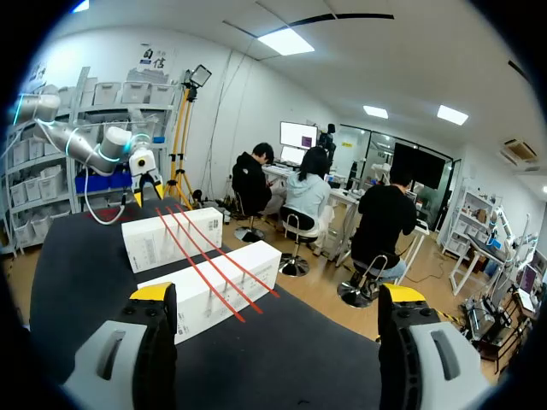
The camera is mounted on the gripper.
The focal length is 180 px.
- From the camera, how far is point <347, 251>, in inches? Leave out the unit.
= 84.0
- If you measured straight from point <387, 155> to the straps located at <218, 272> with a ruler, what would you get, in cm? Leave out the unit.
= 587.0
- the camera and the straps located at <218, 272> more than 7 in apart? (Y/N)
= Y.
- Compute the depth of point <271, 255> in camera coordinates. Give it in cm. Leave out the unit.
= 35.2
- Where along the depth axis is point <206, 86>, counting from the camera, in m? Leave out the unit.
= 2.036
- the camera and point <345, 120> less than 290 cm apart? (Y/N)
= N.
